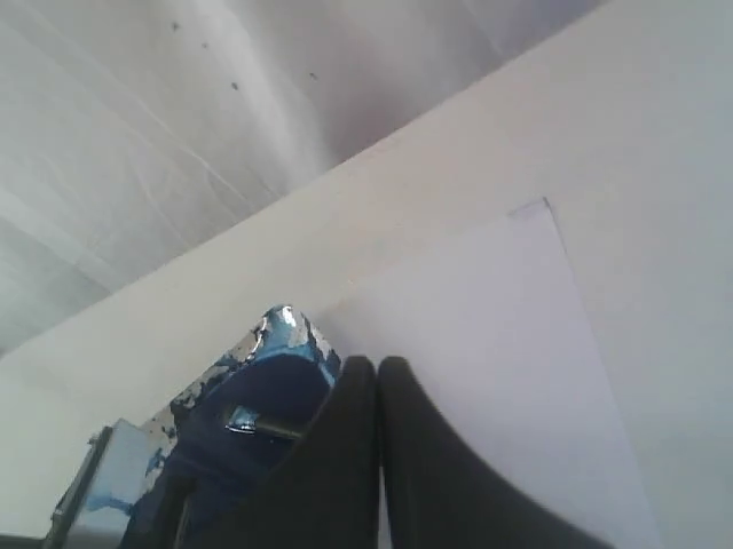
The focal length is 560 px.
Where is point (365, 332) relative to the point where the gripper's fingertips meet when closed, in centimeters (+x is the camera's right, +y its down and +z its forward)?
(-0.1, 3.6, 36.1)

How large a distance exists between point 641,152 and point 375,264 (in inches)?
9.70

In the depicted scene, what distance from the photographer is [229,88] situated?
805 mm

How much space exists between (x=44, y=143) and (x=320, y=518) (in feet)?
3.22

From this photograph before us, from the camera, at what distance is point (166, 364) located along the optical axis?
2.160 ft

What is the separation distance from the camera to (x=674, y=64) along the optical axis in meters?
0.48

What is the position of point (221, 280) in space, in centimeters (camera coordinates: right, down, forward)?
(-18.6, 3.9, 73.0)

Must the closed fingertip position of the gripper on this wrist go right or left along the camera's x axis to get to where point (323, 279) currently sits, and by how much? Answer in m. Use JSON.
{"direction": "left", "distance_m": 0.045}

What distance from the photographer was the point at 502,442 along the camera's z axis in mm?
339

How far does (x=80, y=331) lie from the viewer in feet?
3.01

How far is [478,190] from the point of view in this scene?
0.53 meters

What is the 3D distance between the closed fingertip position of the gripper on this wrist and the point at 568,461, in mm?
231

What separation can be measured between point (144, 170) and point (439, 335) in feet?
2.17

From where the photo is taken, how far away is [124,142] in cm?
87.8

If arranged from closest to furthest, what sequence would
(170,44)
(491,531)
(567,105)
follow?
1. (491,531)
2. (567,105)
3. (170,44)

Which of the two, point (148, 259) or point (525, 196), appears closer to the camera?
point (525, 196)

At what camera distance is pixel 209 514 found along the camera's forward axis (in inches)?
17.00

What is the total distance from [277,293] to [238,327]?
56 millimetres

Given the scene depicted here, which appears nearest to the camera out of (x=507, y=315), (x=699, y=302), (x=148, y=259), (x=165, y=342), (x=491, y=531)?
(x=491, y=531)

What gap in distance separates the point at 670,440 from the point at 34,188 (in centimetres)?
98.7

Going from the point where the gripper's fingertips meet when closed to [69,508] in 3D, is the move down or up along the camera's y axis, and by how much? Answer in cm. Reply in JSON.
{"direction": "down", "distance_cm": 8.2}

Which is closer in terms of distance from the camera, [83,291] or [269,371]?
[269,371]

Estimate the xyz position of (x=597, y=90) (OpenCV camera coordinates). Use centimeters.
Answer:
(21.4, -14.7, 52.5)

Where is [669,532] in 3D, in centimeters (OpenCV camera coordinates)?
(13.9, 12.9, 26.0)

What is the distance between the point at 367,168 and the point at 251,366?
0.30 meters

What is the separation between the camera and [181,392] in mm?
545

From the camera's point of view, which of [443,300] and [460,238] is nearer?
[443,300]
